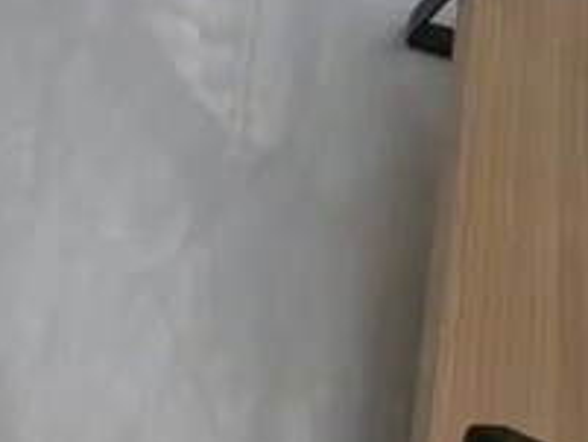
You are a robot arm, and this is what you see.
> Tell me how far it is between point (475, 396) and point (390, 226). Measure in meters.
0.08 m
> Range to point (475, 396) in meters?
0.29 m
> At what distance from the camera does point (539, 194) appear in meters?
0.31 m
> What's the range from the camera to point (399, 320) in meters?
0.34 m
